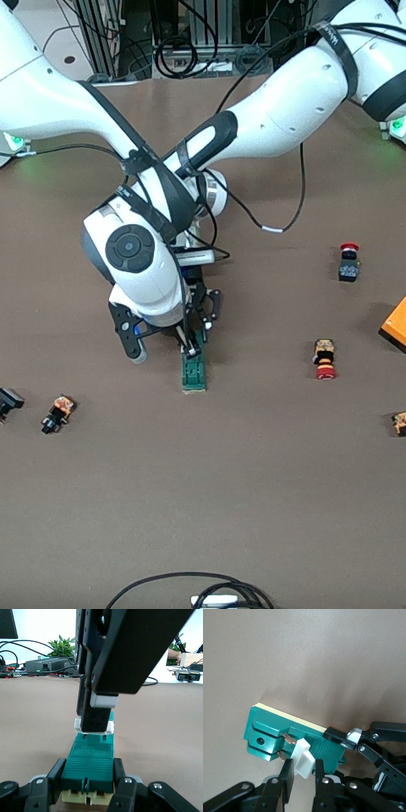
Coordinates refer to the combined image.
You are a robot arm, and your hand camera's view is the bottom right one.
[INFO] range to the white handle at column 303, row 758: 162 mm
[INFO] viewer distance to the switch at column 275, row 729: 166 mm
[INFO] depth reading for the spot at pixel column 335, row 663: 183 mm
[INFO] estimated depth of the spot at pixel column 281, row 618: 182 mm
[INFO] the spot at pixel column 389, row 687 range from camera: 179 mm
